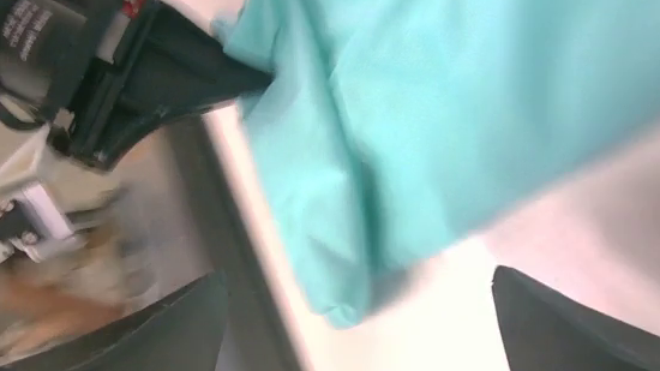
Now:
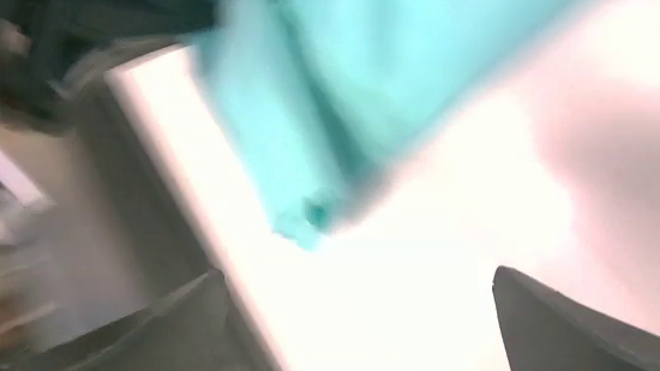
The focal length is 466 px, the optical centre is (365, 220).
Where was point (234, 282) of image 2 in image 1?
[286, 314]
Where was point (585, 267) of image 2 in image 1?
hidden
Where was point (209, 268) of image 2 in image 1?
[267, 296]
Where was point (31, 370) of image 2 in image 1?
on the gripper
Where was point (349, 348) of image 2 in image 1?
out of view
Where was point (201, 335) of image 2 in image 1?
on the gripper
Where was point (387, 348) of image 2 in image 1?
out of view
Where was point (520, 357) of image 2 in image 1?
on the gripper
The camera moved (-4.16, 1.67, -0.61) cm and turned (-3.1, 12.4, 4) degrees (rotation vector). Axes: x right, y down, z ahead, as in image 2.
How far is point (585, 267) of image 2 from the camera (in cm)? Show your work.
Match in image 1: hidden, so can't triangulate
Depth by eye ≈ 19.7 cm
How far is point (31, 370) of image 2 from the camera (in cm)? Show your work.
Match in image 1: it moves with the camera, so can't triangulate
Depth by eye ≈ 7.1 cm
